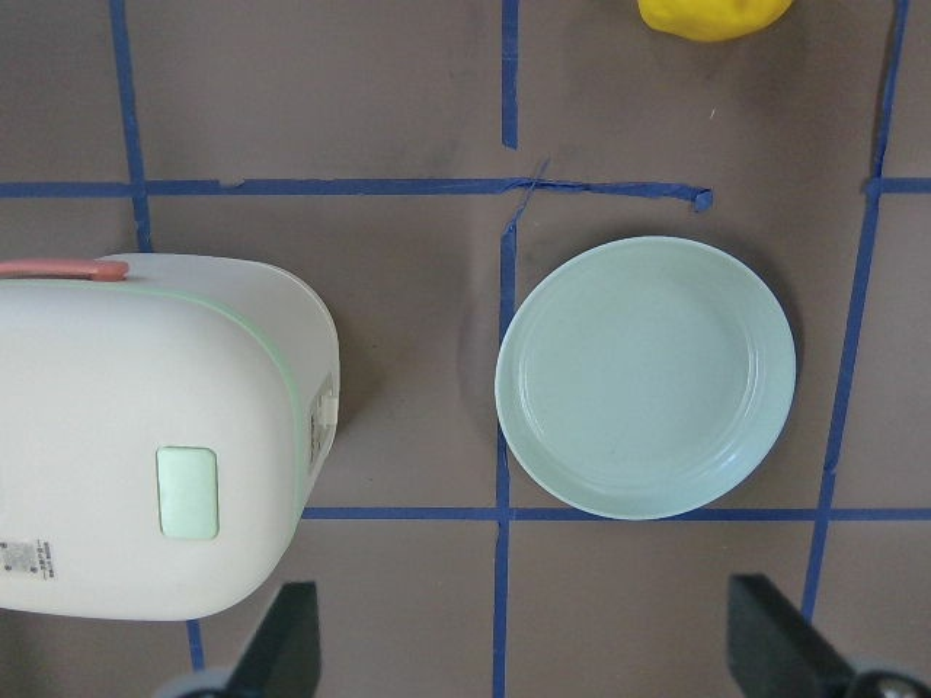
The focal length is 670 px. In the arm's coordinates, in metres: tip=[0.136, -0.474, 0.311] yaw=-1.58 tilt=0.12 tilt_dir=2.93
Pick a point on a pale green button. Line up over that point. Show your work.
Pale green button: at (185, 468)
Going straight down, the gripper lands at: (498, 337)
Gap right in the picture ≈ -0.140 m
Gap up in the picture ≈ -0.019 m
Picture right, in the arm's axes = (cos(yaw), sin(yaw)) = (cos(-1.58), sin(-1.58)) = (-0.009, -1.000)
Picture up, in the arm's axes = (-sin(yaw), cos(yaw)) = (1.000, -0.009)
Move = gap right · picture right + gap up · picture up = -0.140 · (-0.009, -1.000) + (-0.019) · (1.000, -0.009) = (-0.018, 0.140) m
Target = tip + move = (0.136, -0.474) + (-0.018, 0.140) = (0.118, -0.334) m
Length of the move = √((-0.018)² + 0.140²) = 0.141 m
Lined up before moving (within 0.02 m)? 0.141 ≥ 0.02, so no
